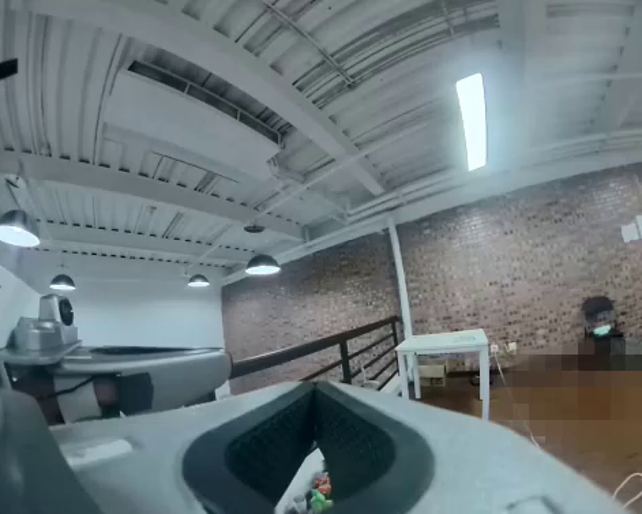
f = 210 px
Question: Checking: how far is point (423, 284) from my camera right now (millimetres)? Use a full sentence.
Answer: The range from the camera to point (423, 284) is 2818 mm.

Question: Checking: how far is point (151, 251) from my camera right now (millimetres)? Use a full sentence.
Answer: The range from the camera to point (151, 251) is 3459 mm.

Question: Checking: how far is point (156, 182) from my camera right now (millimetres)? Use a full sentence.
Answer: The range from the camera to point (156, 182) is 2124 mm.

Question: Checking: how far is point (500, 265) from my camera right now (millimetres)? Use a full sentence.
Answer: The range from the camera to point (500, 265) is 2223 mm.

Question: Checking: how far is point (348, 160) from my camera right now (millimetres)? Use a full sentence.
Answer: The range from the camera to point (348, 160) is 1966 mm.

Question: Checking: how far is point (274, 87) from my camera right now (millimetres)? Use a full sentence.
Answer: The range from the camera to point (274, 87) is 1273 mm.

